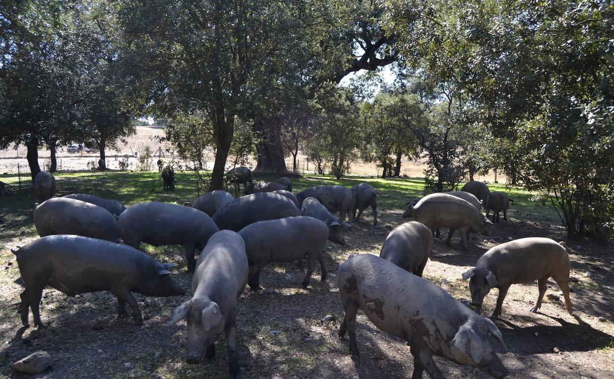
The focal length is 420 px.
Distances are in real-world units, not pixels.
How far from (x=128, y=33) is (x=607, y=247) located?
15.9m

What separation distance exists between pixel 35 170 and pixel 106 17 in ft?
26.0

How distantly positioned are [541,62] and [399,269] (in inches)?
236

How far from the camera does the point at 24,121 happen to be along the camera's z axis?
54.6ft

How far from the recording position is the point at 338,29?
1789 cm

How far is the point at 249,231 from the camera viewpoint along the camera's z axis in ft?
24.9

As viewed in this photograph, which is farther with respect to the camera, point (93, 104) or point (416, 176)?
point (416, 176)

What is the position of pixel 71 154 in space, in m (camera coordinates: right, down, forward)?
(-32.05, -4.71, 57.22)

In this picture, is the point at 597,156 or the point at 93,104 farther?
the point at 93,104

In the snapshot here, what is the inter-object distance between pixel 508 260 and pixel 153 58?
12.2 m

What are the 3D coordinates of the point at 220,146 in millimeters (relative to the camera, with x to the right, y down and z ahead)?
(-3318, -1645, 16094)

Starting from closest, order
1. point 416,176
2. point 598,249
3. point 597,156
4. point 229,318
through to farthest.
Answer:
1. point 229,318
2. point 597,156
3. point 598,249
4. point 416,176

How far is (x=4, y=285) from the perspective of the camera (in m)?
7.38

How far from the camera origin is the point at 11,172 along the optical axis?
32.0 m

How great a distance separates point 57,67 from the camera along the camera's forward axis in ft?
57.7

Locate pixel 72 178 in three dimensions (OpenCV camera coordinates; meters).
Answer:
(-13.22, -0.60, 23.75)

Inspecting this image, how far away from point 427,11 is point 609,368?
971cm

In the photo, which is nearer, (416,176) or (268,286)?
(268,286)

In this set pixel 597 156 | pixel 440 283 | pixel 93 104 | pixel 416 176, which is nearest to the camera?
pixel 597 156

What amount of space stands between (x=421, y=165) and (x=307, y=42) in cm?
4777

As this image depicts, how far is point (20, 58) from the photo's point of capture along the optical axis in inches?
645

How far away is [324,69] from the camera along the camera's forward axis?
738 inches

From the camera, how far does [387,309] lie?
16.3 ft
